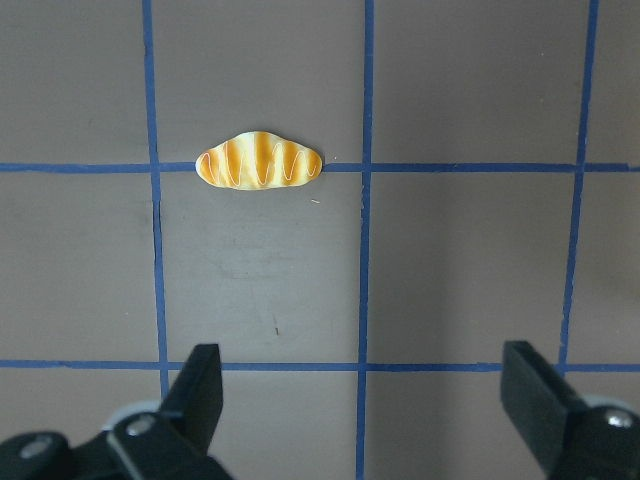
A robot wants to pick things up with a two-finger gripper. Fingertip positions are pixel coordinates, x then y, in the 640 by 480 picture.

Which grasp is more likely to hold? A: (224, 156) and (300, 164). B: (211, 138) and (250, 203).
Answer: B

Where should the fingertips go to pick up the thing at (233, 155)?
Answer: [[257, 122], [262, 197]]

